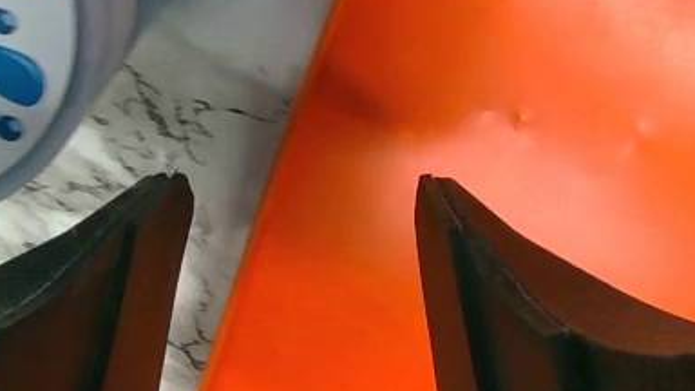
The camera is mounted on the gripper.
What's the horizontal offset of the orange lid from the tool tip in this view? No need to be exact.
84 mm right

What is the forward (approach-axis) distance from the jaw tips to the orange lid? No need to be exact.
28 mm

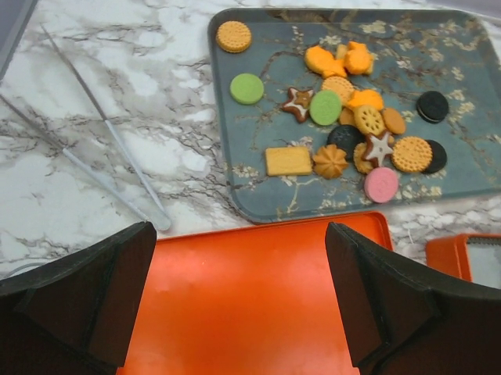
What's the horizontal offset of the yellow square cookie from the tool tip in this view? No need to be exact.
46 mm right

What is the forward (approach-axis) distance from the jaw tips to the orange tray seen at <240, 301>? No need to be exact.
42 mm

